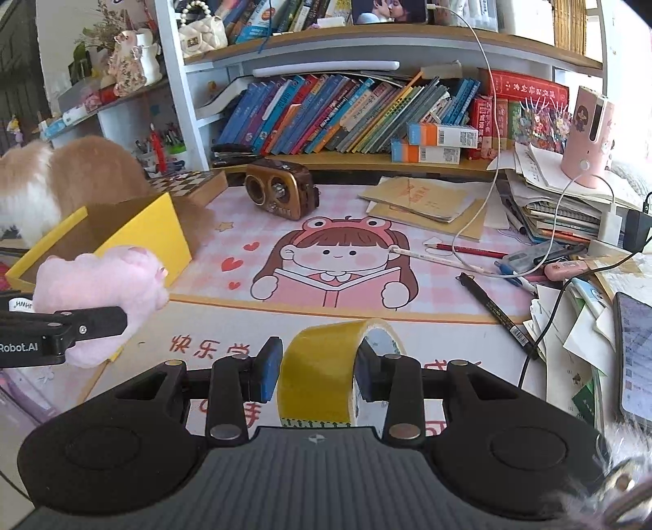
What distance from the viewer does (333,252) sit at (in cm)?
42.2

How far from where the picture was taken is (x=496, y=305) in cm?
29.2

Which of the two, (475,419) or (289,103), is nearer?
(475,419)

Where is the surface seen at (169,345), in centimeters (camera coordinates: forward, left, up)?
(31.6, 16.7, -8.5)

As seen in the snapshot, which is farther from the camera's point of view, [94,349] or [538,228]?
[538,228]

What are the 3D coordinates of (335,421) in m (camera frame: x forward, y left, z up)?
(0.108, -0.008, -0.059)

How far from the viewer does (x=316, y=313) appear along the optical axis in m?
0.334

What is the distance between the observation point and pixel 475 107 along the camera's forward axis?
0.501 metres

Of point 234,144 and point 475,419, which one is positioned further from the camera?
point 234,144

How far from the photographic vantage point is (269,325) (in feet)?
1.074

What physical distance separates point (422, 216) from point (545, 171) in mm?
239

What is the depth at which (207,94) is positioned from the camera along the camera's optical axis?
68.3cm

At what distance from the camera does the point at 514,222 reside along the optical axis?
1.377 feet

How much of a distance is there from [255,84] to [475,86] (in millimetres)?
494

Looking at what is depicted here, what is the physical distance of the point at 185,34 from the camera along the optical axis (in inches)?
18.88

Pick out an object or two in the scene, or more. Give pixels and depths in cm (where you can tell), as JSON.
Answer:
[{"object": "plush", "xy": [97, 285], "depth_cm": 15.6}, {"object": "pencil", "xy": [468, 250], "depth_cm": 38.1}, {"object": "furry cat", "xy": [69, 179], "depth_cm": 41.4}, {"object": "box", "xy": [142, 228], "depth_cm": 34.3}, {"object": "phone", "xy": [635, 351]}]

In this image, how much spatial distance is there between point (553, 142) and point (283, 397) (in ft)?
2.239

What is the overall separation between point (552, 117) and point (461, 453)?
69.6 cm
